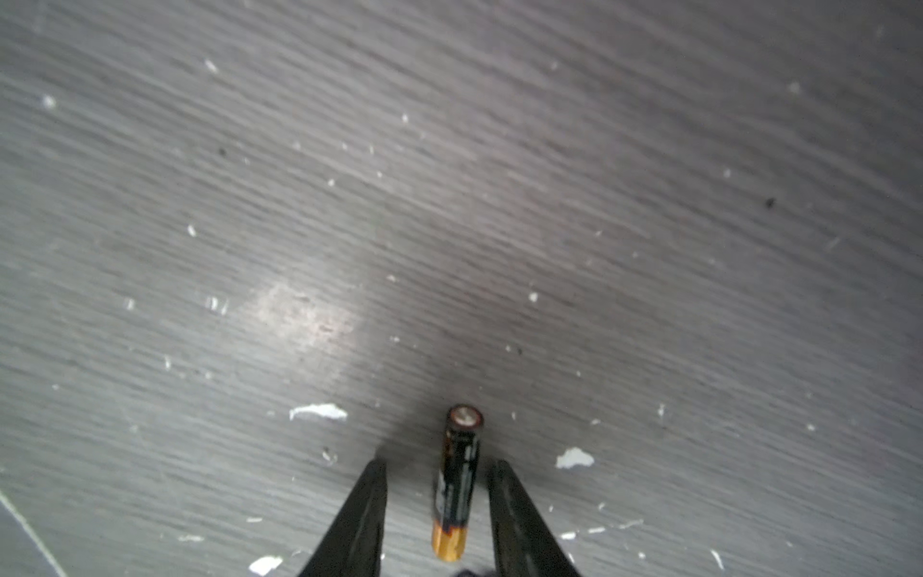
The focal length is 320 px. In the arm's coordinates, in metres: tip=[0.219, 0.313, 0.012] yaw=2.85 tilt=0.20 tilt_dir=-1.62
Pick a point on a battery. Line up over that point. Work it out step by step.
Battery: at (463, 419)
Where the gripper would land: (436, 476)
Error right in the picture ≈ 0.008 m
Error up in the picture ≈ 0.020 m
Picture right, in the arm's axes = (cos(yaw), sin(yaw)) = (cos(2.85), sin(2.85)) = (-0.958, 0.287)
Picture up, in the arm's axes = (-sin(yaw), cos(yaw)) = (-0.287, -0.958)
Move = error right × picture right + error up × picture up = 0.008 × (-0.958, 0.287) + 0.020 × (-0.287, -0.958) = (-0.013, -0.017) m
Goal = tip + move = (0.219, 0.313) + (-0.013, -0.017) = (0.206, 0.296) m
Length of the move = √((-0.013)² + (-0.017)²) = 0.021 m
Lined up to begin with (within 0.02 m)? 0.021 ≥ 0.02, so no
